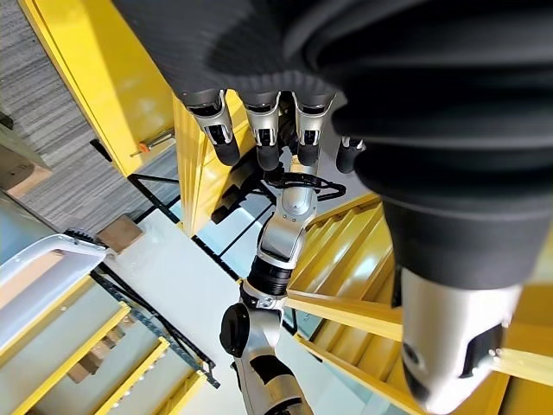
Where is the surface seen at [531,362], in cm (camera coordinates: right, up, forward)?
(21.7, -12.1, 23.2)

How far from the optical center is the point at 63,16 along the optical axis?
0.537 m

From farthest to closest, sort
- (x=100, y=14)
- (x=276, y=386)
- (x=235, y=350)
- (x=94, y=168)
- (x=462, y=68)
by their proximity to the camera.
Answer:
(x=94, y=168), (x=100, y=14), (x=235, y=350), (x=276, y=386), (x=462, y=68)

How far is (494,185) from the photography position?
0.051 m

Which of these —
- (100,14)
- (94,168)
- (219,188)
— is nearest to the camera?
(100,14)

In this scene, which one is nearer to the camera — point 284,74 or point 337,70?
point 337,70

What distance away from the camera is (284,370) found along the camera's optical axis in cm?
37.2

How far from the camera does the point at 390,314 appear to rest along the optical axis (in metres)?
0.393

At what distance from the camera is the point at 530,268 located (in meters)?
0.064

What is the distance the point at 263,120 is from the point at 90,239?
0.840m

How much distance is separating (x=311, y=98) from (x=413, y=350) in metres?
0.124

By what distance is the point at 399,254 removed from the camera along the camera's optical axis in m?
0.079

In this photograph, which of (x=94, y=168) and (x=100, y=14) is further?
(x=94, y=168)

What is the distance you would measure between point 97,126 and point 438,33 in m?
1.082

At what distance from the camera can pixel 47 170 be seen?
0.887 meters

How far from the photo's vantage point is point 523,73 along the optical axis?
4.3 centimetres

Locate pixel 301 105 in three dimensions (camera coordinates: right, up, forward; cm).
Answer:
(1.2, 6.9, 15.8)

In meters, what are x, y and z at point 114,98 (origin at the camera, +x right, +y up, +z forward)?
(-0.518, 0.385, 0.838)

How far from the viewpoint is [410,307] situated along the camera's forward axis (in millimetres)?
82

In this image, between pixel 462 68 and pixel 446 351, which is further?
pixel 446 351

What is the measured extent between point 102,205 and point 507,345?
2.274m

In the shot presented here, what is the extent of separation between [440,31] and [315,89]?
0.061 meters

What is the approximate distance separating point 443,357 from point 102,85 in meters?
0.973
